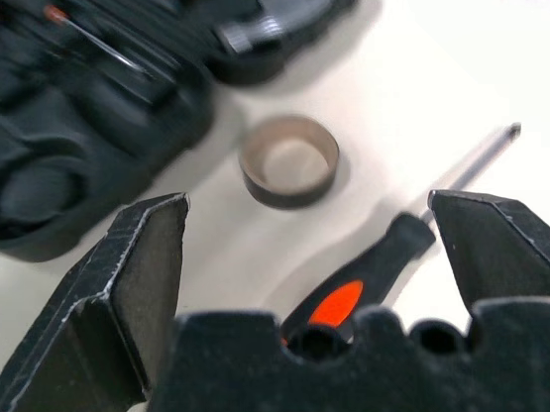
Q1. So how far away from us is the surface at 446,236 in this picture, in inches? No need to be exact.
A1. roughly 4 in

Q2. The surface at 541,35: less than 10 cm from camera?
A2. no

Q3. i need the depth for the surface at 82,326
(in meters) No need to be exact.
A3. roughly 0.06 m

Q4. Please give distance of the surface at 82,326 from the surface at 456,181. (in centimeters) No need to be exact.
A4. roughly 19 cm

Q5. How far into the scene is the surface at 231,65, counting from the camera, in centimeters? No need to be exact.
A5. roughly 23 cm

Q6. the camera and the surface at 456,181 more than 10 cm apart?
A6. yes

